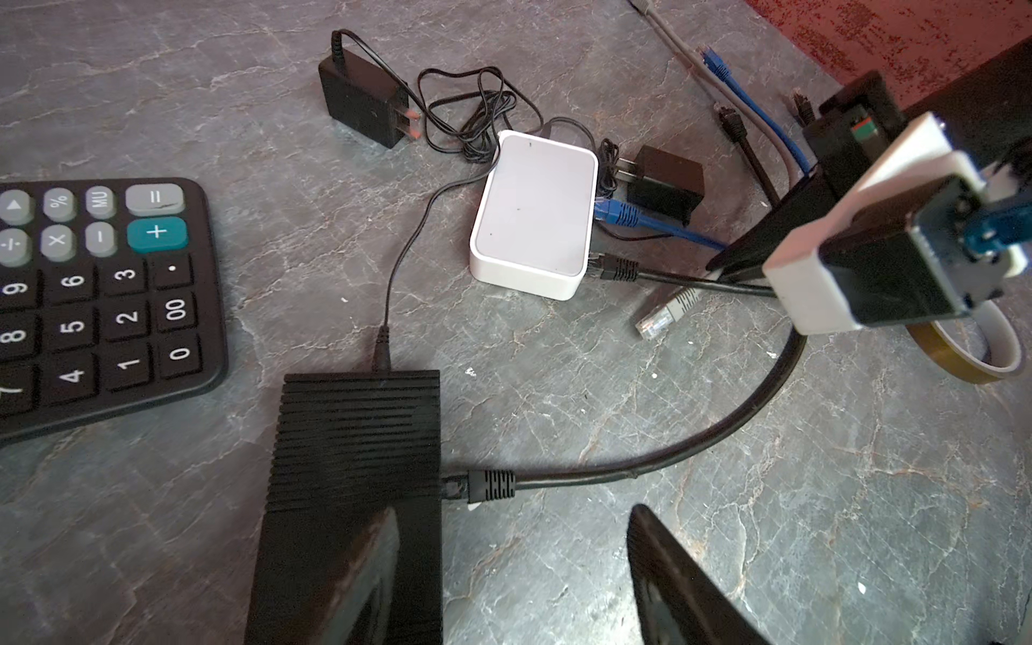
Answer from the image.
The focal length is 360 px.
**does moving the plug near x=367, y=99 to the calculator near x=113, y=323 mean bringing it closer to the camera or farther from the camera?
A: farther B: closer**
B

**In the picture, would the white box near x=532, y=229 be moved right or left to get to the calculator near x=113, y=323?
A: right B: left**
B

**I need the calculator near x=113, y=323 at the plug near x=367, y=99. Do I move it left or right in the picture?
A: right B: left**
A

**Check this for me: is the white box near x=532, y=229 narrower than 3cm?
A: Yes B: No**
B

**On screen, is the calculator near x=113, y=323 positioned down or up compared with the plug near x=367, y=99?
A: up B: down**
B

